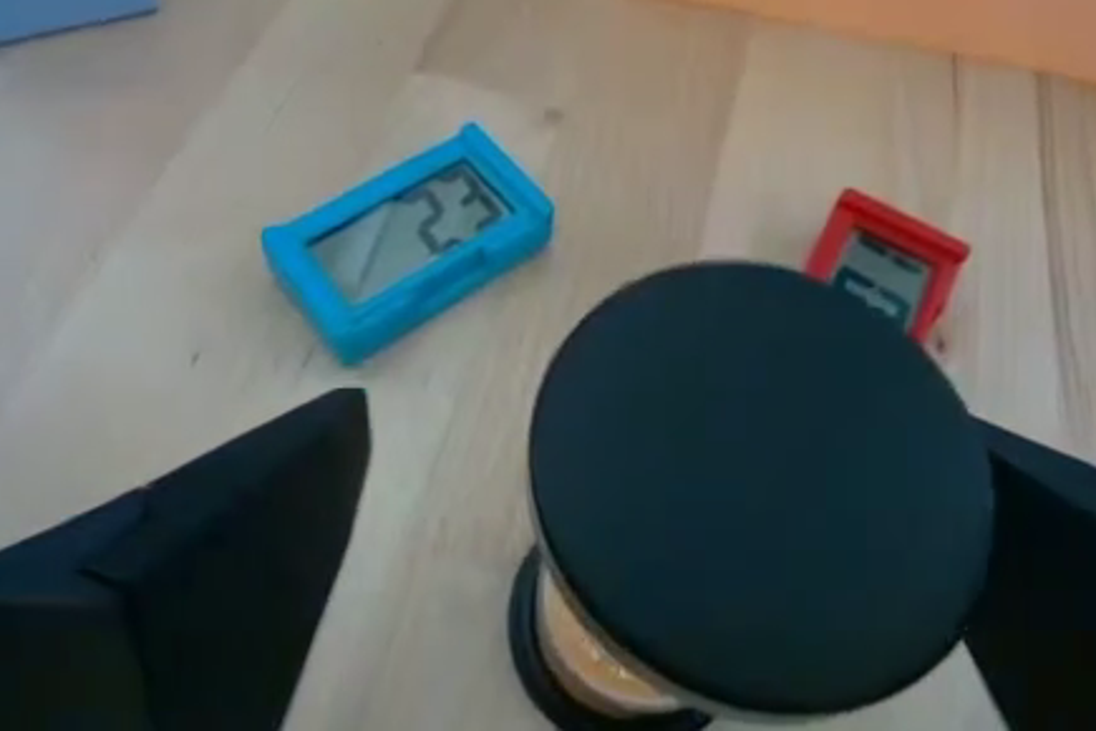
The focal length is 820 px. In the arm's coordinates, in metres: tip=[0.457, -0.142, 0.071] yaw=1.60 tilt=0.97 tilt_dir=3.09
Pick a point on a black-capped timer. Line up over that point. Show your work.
Black-capped timer: at (759, 485)
Going straight down, the gripper lands at: (626, 427)
Offset right in the image ≈ 0.007 m
Offset up in the image ≈ -0.018 m
Image right, in the arm's axes = (cos(yaw), sin(yaw)) = (cos(1.60), sin(1.60)) = (-0.029, 1.000)
Image up, in the arm's axes = (-sin(yaw), cos(yaw)) = (-1.000, -0.029)
Move = offset right × image right + offset up × image up = 0.007 × (-0.029, 1.000) + (-0.018) × (-1.000, -0.029) = (0.018, 0.008) m
Goal = tip + move = (0.457, -0.142) + (0.018, 0.008) = (0.475, -0.134) m
Distance to move = √(0.018² + 0.008²) = 0.01970 m
Lined up before the move (within 0.02 m)? 0.01970 < 0.02, so yes
